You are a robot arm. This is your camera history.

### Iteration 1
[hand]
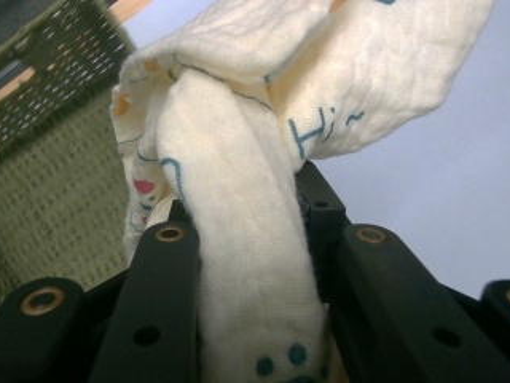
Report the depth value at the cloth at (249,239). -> 7.7 centimetres

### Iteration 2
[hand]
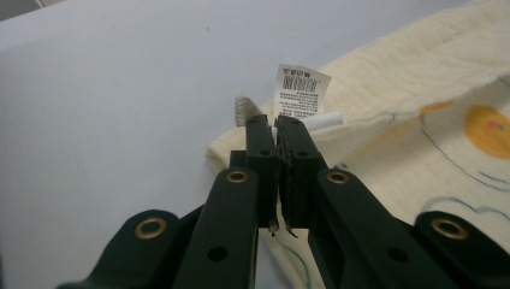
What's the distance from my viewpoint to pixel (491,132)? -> 15.9 centimetres
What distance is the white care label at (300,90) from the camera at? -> 15.3 centimetres

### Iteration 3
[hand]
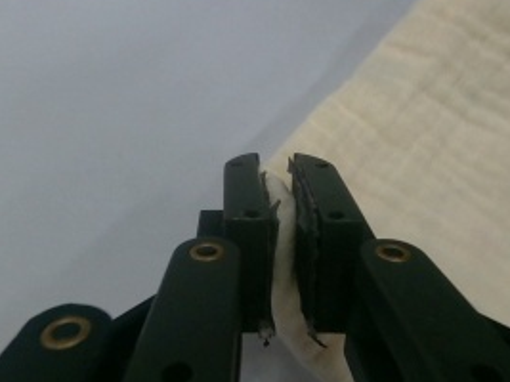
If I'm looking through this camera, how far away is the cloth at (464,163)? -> 14.1 centimetres
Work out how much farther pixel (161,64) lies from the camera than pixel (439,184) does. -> 2.2 centimetres
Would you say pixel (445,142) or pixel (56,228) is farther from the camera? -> pixel (445,142)

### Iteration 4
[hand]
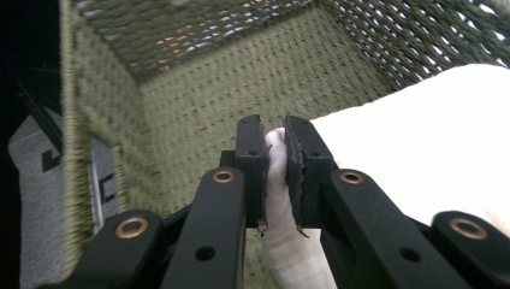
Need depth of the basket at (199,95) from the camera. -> 30.1 centimetres
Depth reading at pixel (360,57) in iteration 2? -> 19.4 centimetres
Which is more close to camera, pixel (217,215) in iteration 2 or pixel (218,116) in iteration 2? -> pixel (217,215) in iteration 2
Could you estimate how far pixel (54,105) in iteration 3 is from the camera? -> 14.2 centimetres
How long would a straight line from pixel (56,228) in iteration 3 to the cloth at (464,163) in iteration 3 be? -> 13.4 centimetres
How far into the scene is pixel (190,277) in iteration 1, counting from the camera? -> 6.4 centimetres
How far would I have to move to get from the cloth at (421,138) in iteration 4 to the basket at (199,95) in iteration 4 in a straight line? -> 24.2 centimetres
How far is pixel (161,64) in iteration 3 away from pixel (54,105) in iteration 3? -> 4.1 centimetres
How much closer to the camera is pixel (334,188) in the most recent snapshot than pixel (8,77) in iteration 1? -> 26.5 centimetres
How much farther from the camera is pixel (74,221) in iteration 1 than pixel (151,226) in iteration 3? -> 23.8 centimetres
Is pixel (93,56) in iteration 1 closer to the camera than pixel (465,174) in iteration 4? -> no
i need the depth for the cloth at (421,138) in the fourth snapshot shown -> 10.5 centimetres
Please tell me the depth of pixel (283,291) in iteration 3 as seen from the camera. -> 9.9 centimetres
